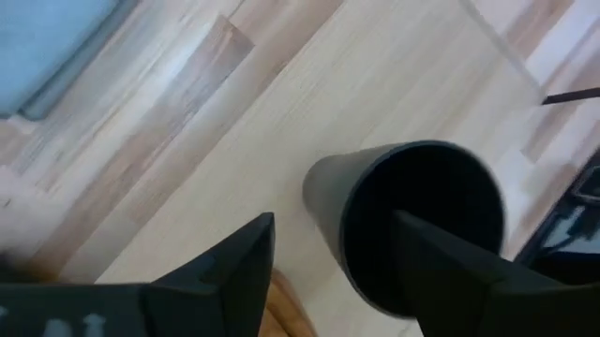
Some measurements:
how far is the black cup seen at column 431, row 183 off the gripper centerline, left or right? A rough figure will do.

6cm to the right.

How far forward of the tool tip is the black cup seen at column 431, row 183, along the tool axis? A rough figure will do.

Approx. 6cm.

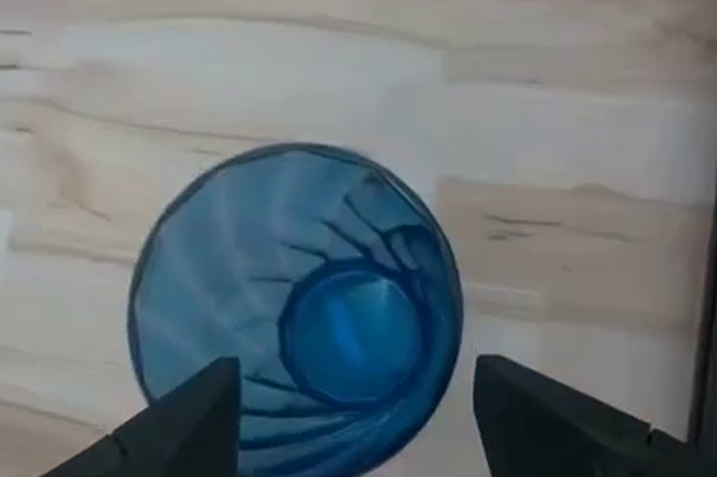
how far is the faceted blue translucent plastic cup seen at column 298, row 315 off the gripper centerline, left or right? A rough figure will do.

1cm to the left.

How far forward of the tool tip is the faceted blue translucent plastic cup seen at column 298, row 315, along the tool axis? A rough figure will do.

Approx. 5cm.

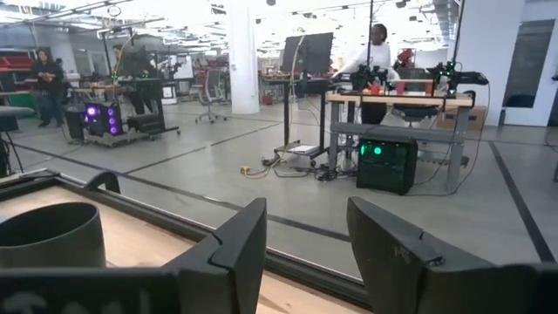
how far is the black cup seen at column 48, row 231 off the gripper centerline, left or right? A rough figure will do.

23cm to the left.

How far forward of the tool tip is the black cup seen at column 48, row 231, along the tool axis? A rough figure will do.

Approx. 13cm.

